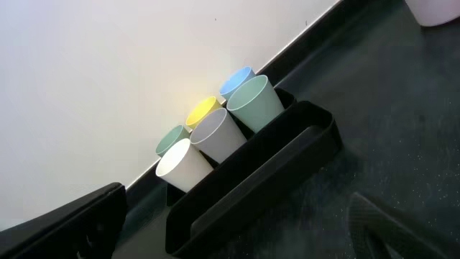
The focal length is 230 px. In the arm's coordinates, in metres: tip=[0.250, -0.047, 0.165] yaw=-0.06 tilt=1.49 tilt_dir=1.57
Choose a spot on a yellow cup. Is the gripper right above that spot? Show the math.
Yellow cup: at (210, 104)
Spot straight below the gripper: below the picture
Error right in the picture ≈ -0.125 m
Error up in the picture ≈ 0.369 m
Picture right, in the arm's axes = (cos(yaw), sin(yaw)) = (cos(-0.06), sin(-0.06)) = (0.998, -0.060)
Picture up, in the arm's axes = (-sin(yaw), cos(yaw)) = (0.060, 0.998)
Move = error right * picture right + error up * picture up = -0.125 * (0.998, -0.060) + 0.369 * (0.060, 0.998) = (-0.103, 0.376) m
Goal = tip + move = (0.250, -0.047) + (-0.103, 0.376) = (0.147, 0.329) m
Distance to move = sqrt((-0.103)^2 + 0.376^2) = 0.390 m
Lined up (within 0.02 m)? 0.390 >= 0.02, so no
